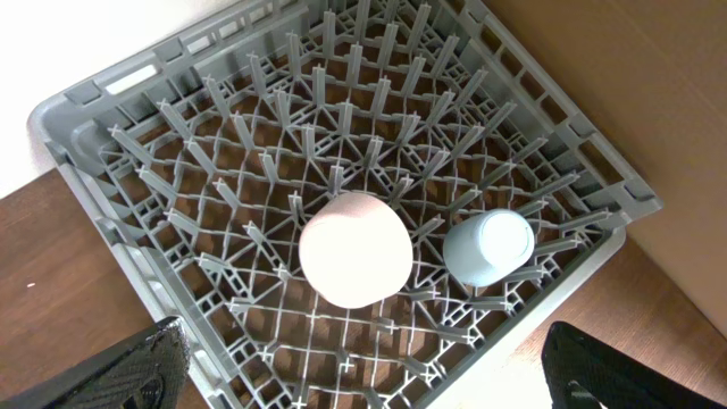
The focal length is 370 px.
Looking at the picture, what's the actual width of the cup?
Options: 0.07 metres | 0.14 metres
0.07 metres
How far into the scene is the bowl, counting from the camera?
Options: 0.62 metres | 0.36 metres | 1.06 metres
0.36 metres
